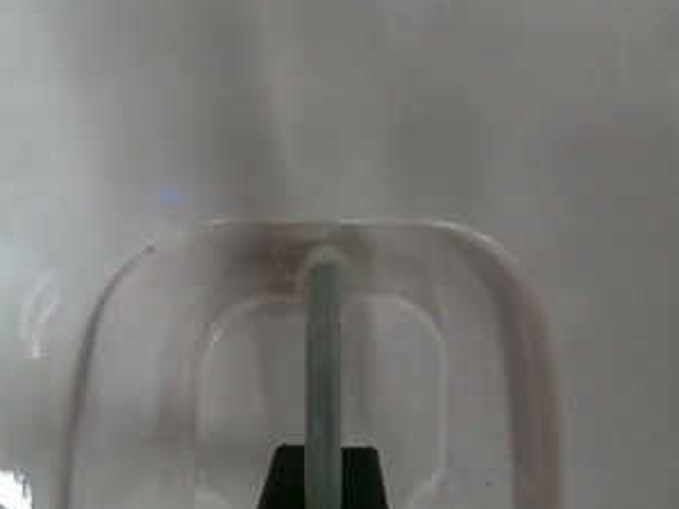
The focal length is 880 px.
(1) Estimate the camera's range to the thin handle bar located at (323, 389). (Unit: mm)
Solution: 166
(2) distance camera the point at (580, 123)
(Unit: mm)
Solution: 186
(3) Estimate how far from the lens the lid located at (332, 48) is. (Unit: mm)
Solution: 178
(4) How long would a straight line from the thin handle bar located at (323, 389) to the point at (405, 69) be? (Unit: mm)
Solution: 67
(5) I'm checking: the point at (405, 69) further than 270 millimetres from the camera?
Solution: no
